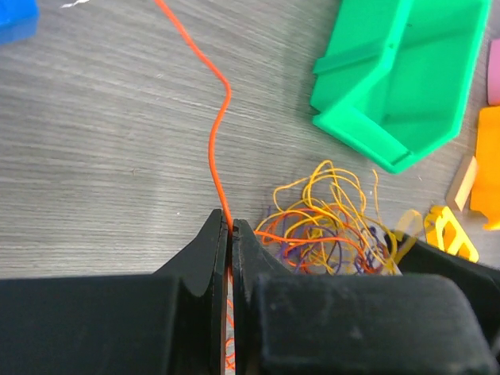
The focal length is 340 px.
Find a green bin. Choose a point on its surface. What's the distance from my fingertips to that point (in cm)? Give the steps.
Where the fingertips would meet: pixel (230, 227), depth: about 14.9 cm
Green bin: pixel (413, 63), depth: about 35.6 cm
Forward = object depth - fingertip depth = 35.6 - 14.9 = 20.7 cm
Right of the fingertips: about 18.8 cm
Down from the fingertips: about -14.6 cm
Straight-line distance = sqrt(forward^2 + right^2 + down^2) = sqrt(20.7^2 + 18.8^2 + (-14.6)^2) = 31.5 cm
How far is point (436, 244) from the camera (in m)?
0.421
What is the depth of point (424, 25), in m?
0.352
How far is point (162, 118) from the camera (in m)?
0.236
